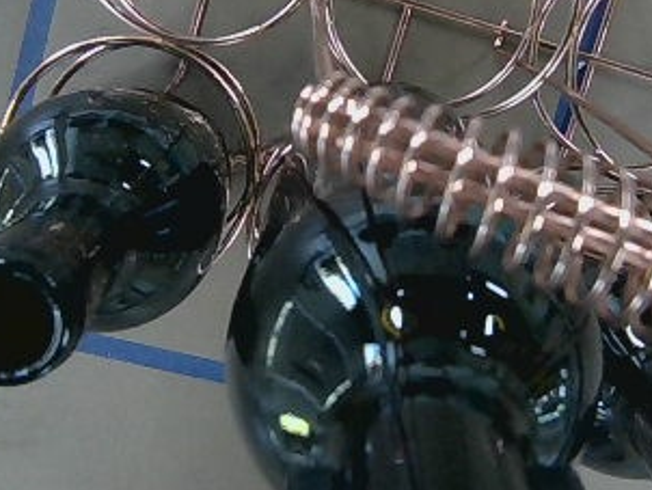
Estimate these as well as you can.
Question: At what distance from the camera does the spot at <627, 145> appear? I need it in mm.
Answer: 456

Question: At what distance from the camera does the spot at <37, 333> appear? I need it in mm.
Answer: 202

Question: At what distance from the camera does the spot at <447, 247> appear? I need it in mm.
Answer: 183

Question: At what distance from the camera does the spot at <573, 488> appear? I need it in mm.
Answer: 151

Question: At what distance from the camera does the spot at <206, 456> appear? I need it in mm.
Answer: 481

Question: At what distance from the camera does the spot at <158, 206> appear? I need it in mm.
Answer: 279

